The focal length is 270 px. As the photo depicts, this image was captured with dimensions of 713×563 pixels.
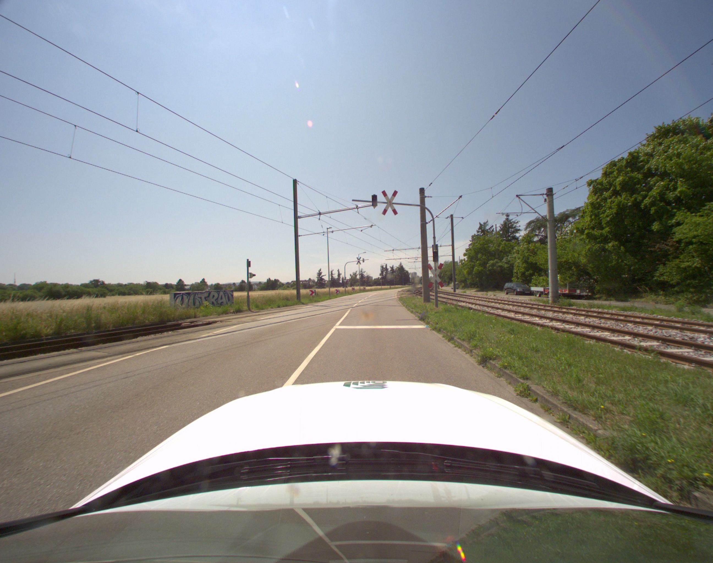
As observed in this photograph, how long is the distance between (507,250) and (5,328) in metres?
51.3

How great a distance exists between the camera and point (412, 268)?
231 ft

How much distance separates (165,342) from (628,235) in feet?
91.7

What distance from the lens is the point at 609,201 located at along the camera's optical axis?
1854 cm

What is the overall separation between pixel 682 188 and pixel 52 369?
27.8m

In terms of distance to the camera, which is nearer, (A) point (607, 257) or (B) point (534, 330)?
(B) point (534, 330)

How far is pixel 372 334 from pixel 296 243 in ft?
55.8

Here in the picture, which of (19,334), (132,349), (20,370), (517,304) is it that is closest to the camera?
(20,370)

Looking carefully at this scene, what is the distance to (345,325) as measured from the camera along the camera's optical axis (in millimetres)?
9660

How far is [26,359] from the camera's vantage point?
19.3 feet

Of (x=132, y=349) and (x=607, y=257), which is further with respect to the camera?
(x=607, y=257)

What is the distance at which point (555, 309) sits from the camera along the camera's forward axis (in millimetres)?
14468

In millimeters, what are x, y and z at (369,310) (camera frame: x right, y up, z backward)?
(449, -1674, -14915)

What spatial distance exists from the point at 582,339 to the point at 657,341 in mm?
2536

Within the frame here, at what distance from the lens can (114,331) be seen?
34.3 feet

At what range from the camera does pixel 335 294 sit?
3612 cm

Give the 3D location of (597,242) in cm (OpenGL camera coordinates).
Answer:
(1746, 271, -1973)

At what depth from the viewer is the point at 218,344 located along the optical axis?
22.2 feet

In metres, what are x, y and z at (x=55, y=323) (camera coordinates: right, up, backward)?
(-10.76, -1.53, -9.38)

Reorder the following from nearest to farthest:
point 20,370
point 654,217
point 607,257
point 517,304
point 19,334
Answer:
1. point 20,370
2. point 19,334
3. point 517,304
4. point 654,217
5. point 607,257

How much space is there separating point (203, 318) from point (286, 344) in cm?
905

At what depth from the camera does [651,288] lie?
18.0 meters

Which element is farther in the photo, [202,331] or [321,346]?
[202,331]
